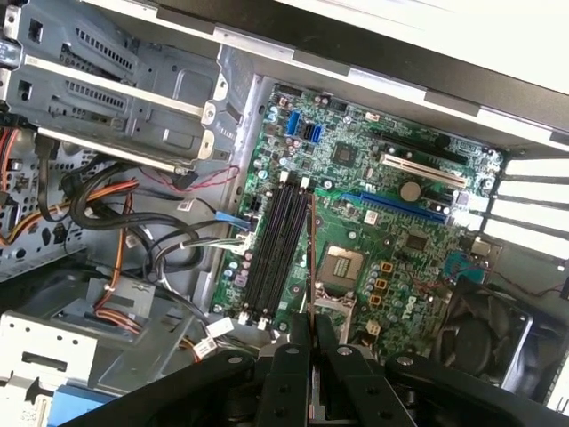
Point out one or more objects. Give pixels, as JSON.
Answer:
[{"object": "ram", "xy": [312, 259]}]

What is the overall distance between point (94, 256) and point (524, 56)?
487 mm

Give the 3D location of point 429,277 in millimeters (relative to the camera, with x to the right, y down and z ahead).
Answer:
(153, 64, 370)

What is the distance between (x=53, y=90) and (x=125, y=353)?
0.197 m

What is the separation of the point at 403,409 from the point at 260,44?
0.181m

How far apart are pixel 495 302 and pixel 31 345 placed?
1.062ft

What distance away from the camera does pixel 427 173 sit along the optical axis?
0.338 metres

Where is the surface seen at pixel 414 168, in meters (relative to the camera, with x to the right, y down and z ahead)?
(0.124, -0.047, 0.337)

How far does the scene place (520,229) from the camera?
30.7 centimetres

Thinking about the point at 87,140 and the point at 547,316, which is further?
the point at 547,316

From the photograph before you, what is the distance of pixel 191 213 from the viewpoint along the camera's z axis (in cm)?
36.0

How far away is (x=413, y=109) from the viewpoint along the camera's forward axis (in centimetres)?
30.8

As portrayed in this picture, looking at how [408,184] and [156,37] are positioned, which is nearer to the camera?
[156,37]

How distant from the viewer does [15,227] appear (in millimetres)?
263

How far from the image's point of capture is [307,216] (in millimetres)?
350

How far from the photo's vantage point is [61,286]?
31.5cm

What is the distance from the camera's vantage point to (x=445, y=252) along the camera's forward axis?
366mm
